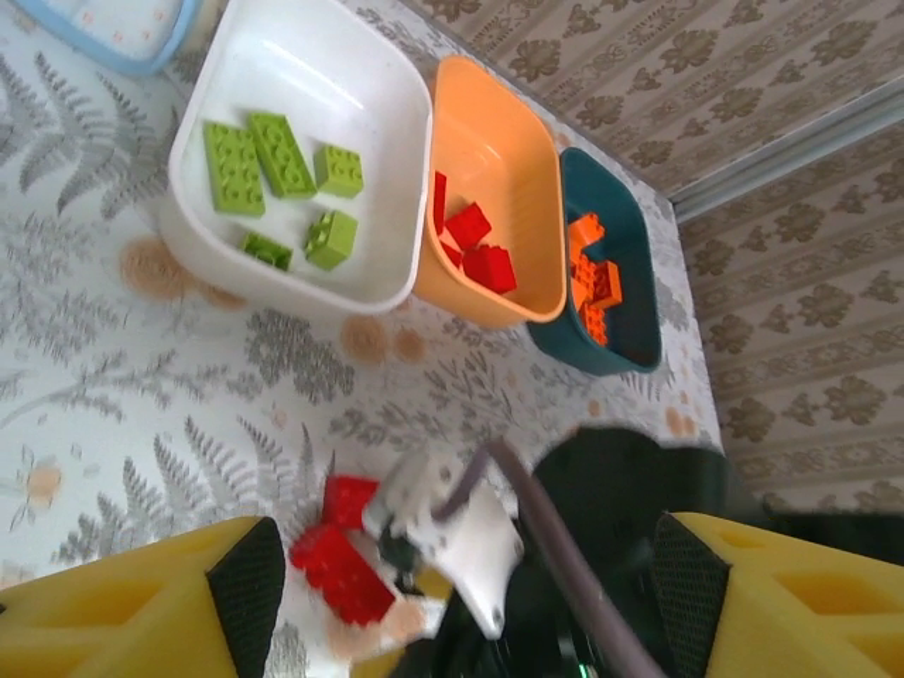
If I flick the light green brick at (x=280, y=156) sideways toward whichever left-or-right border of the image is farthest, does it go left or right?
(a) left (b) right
(b) right
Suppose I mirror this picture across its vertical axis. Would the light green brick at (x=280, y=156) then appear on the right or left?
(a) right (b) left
(a) right
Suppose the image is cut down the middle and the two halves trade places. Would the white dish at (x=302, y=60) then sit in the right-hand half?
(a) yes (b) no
(a) yes
